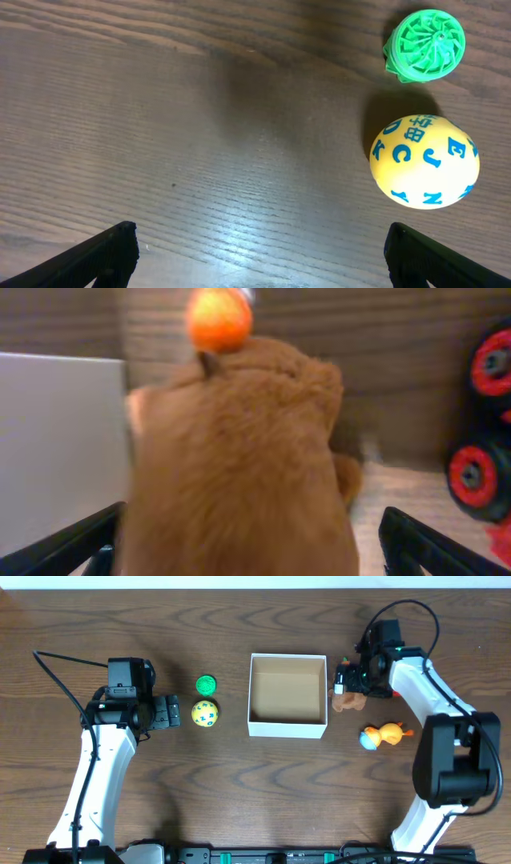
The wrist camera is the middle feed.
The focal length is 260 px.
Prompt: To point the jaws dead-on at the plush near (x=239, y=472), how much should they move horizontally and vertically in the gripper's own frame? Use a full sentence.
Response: To center the plush near (x=239, y=472) on the tool axis, the gripper moves 0.4 centimetres left and 2.4 centimetres up.

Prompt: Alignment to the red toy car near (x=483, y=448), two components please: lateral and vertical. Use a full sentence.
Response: For the TCP to aim directly at the red toy car near (x=483, y=448), the required in-plane correction is 8.4 centimetres right and 2.6 centimetres up.

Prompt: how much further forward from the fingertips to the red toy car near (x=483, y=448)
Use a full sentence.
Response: The approach depth from the fingertips to the red toy car near (x=483, y=448) is about 1.1 centimetres.

